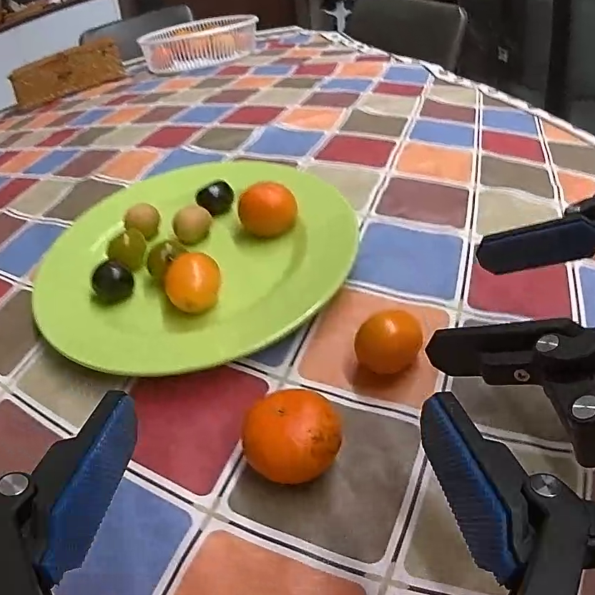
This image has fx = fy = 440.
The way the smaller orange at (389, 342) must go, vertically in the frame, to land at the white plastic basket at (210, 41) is up.
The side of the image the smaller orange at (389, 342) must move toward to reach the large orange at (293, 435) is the left.
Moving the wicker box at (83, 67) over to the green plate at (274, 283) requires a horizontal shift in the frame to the right.
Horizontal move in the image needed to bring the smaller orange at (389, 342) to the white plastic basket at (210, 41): left.
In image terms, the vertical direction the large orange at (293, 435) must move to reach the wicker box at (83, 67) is up.
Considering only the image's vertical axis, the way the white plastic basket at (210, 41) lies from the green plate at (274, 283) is up.
